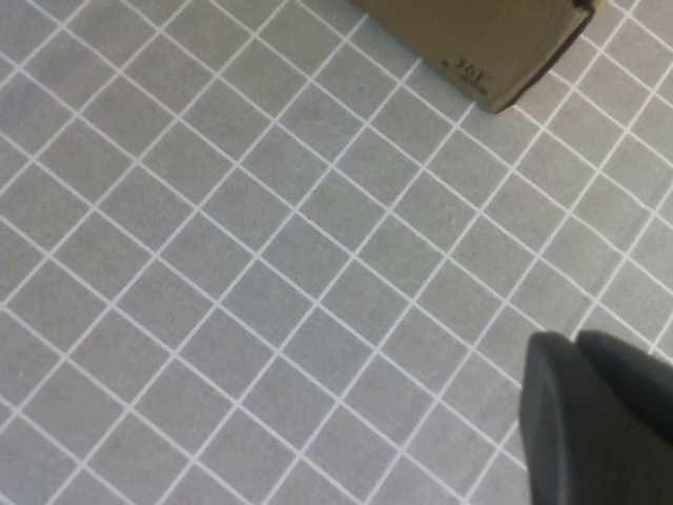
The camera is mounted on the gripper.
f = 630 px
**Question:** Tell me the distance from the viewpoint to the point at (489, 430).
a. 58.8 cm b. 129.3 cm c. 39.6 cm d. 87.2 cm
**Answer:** c

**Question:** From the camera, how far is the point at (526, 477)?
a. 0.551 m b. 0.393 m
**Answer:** b

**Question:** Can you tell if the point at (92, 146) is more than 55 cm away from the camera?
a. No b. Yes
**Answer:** a

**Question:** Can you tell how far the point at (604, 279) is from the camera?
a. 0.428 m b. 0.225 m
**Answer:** a

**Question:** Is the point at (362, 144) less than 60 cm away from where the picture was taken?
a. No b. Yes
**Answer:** b

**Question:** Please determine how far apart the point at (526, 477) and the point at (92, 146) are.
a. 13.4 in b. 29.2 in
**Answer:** a

